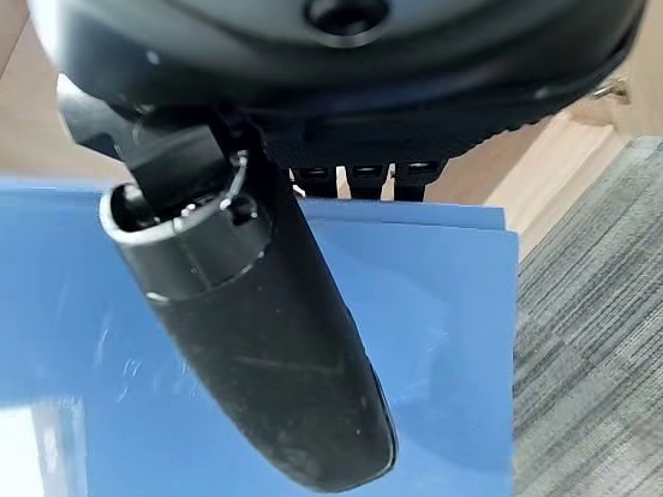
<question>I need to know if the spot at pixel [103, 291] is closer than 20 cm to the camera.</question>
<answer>Yes</answer>
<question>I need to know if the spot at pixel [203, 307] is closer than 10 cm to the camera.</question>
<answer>Yes</answer>
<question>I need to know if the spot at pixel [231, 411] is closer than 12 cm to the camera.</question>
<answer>Yes</answer>
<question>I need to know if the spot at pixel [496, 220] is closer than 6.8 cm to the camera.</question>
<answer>No</answer>
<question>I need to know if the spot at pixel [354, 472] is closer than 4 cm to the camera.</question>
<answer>No</answer>
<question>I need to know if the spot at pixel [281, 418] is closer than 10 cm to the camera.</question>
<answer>Yes</answer>
